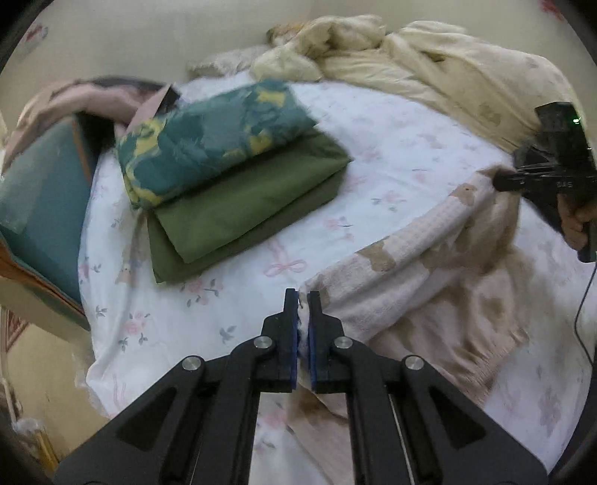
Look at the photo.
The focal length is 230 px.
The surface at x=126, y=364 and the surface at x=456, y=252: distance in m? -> Around 0.355 meters
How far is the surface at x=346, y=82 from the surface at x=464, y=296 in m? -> Around 0.792 meters
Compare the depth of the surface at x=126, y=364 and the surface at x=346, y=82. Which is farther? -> The surface at x=346, y=82
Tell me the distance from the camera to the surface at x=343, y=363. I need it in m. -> Around 0.071 meters
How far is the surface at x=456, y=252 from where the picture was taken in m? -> Around 0.178 meters
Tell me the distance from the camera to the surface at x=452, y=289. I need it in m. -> Around 0.203 meters
